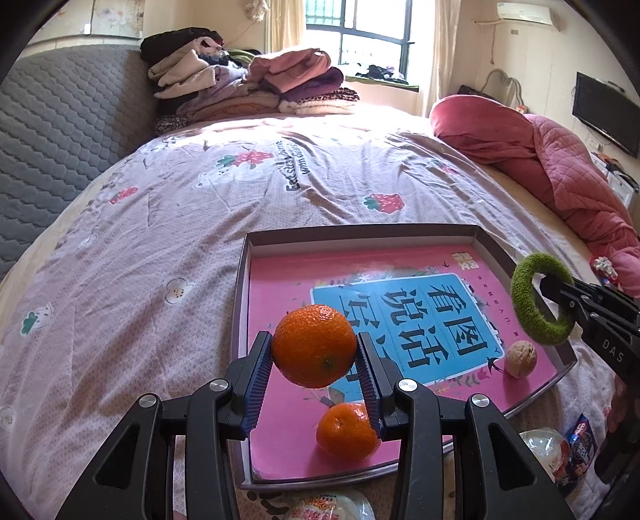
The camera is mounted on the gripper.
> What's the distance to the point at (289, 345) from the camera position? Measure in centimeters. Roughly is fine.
About 10 centimetres.
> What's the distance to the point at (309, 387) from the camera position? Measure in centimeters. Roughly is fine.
About 11 centimetres.
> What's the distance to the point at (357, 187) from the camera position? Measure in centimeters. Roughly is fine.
About 39 centimetres.
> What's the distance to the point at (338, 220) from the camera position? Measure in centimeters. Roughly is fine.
About 32 centimetres.
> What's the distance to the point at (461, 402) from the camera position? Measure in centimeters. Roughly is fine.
About 7 centimetres.
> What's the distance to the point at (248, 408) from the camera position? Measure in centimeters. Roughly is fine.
About 7 centimetres.
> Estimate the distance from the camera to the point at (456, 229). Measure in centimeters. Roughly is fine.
About 28 centimetres.
